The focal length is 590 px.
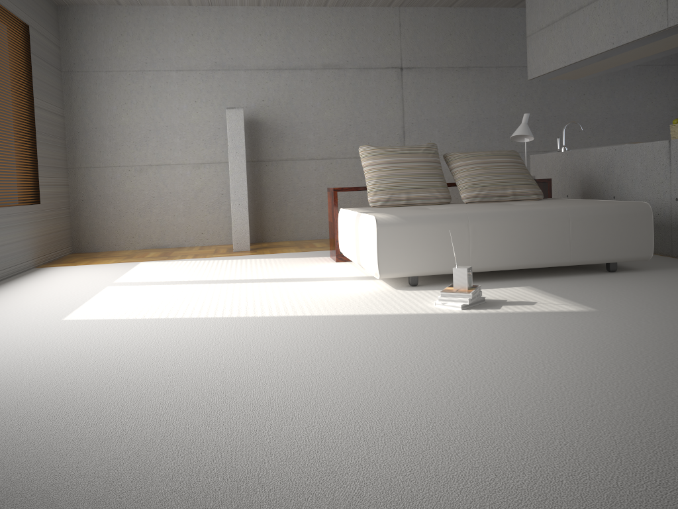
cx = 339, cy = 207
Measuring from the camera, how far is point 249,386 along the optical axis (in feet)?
7.38

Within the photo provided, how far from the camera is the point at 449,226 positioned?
13.5 ft

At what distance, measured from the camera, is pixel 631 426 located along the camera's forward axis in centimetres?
175

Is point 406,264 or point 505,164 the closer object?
point 406,264

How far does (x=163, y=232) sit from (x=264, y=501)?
6623mm

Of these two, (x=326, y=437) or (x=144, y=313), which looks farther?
(x=144, y=313)

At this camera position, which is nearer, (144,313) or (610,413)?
(610,413)

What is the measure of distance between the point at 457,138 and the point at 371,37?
72.8 inches

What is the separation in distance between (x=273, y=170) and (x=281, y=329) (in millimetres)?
4944

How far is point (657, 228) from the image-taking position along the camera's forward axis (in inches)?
206

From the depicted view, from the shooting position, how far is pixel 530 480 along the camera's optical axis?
147 centimetres

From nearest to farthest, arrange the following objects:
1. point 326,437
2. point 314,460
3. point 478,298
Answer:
point 314,460 → point 326,437 → point 478,298

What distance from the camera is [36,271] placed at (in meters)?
5.88

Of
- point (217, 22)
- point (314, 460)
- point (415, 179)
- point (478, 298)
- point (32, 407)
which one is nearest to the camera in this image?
point (314, 460)

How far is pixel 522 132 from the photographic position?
237 inches

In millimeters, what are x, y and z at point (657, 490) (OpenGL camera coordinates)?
(761, -675, -1398)

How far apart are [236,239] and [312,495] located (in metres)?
5.58

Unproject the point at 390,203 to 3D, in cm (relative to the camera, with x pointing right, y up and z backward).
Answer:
(48, 3, -535)

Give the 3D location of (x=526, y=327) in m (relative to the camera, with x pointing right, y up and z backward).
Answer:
(0.94, -0.60, -2.94)

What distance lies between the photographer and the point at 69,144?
294 inches

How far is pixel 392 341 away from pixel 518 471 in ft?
4.22

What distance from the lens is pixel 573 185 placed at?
6.54m

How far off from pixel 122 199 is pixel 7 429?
5979mm
